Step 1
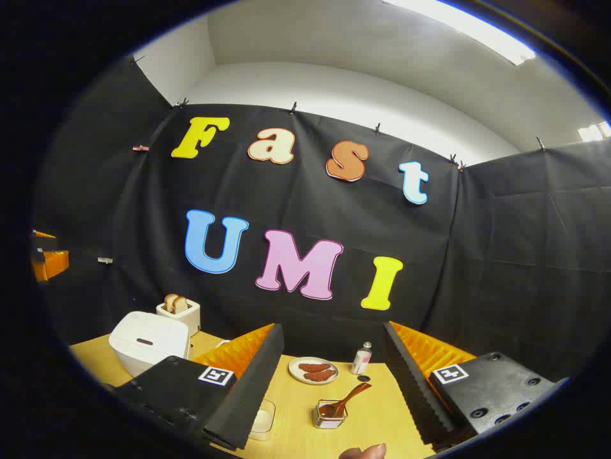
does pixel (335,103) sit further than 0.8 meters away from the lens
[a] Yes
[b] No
[a]
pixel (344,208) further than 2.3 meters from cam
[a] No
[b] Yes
[a]
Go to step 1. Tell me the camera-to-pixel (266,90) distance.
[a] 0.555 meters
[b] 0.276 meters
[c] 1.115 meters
[c]
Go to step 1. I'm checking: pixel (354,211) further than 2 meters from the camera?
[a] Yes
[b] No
[b]
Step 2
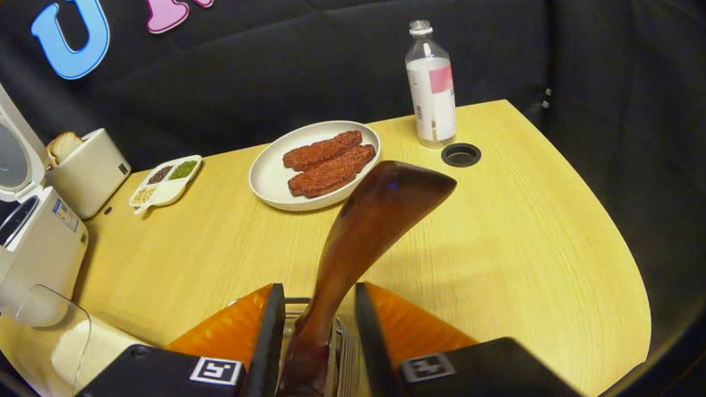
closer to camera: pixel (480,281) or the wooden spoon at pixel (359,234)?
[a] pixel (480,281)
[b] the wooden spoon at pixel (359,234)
[b]
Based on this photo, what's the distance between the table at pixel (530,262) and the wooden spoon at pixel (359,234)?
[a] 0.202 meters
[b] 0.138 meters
[a]
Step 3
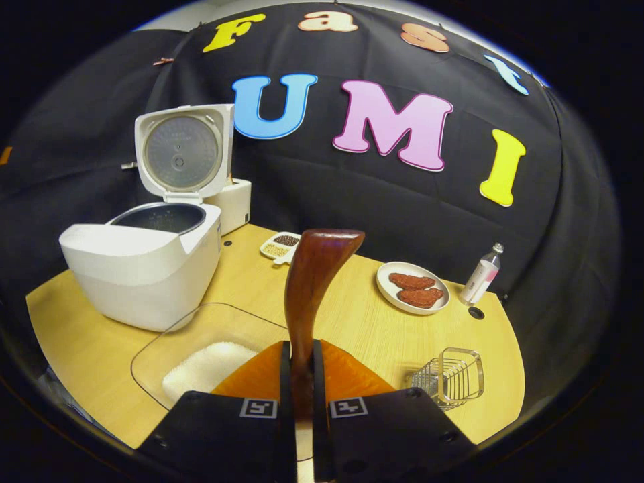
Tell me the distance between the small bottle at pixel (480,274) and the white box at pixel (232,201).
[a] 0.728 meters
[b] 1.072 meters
[a]
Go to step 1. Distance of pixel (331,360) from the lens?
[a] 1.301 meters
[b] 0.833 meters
[b]
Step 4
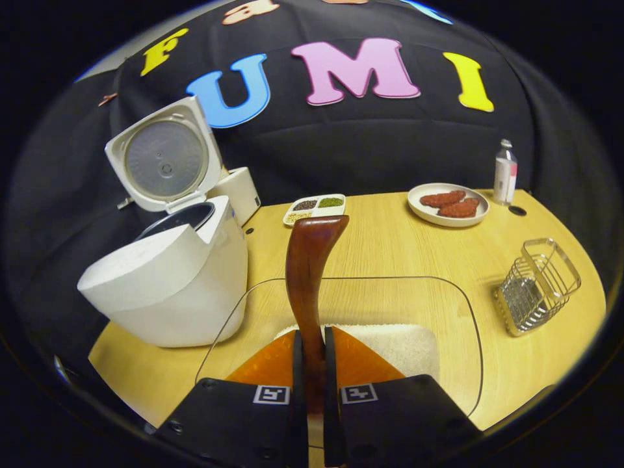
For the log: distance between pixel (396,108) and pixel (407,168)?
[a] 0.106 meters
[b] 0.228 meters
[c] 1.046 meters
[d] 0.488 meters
[b]
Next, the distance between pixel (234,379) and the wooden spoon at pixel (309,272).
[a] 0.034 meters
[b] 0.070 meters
[b]
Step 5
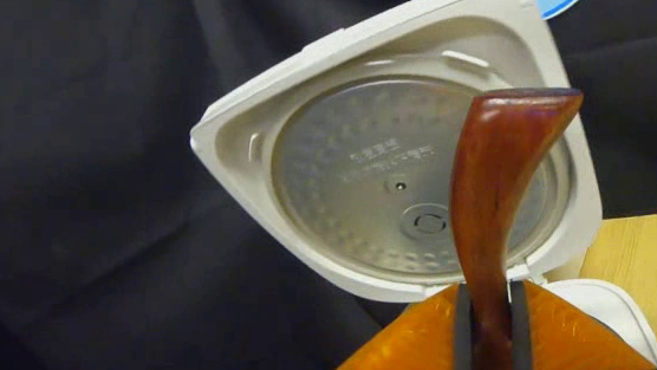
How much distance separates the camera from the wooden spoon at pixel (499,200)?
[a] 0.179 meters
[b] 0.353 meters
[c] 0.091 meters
[c]
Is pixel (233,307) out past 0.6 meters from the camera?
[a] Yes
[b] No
[a]
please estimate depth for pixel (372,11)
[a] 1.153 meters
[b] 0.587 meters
[b]
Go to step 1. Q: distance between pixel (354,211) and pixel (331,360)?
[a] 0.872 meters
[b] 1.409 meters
[a]
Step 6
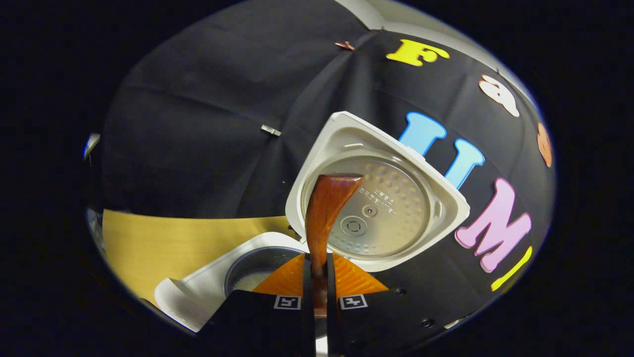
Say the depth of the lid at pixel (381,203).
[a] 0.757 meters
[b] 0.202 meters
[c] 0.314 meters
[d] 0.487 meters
[b]
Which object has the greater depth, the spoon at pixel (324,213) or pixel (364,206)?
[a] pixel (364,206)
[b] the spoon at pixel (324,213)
[a]
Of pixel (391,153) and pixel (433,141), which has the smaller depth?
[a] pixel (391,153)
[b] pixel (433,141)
[a]
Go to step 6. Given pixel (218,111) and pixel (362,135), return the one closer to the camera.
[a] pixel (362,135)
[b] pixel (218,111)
[a]
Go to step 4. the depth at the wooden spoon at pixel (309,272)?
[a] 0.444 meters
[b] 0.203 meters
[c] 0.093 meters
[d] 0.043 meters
[c]
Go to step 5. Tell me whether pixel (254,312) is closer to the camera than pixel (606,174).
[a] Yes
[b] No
[b]
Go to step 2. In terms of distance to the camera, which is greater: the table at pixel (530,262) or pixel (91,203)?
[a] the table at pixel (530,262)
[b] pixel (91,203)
[b]
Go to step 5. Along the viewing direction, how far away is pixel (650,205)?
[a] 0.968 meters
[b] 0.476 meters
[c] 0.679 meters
[b]
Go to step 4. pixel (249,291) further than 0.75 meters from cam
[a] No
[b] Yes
[a]
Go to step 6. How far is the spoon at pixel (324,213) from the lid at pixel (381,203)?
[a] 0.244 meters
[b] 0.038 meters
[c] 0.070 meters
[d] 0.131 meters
[d]
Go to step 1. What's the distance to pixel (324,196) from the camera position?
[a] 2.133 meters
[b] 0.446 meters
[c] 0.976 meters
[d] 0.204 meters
[c]
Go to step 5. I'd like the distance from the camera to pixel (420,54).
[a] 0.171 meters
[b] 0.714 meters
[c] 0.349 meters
[a]
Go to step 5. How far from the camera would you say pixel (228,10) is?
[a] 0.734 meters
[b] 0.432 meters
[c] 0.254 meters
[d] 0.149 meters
[a]
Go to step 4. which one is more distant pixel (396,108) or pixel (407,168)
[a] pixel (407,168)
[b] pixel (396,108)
[a]
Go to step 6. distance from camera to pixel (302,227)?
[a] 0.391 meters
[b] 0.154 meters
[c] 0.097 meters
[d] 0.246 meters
[d]
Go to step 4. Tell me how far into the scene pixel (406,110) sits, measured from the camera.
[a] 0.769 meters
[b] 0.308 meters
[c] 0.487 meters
[c]
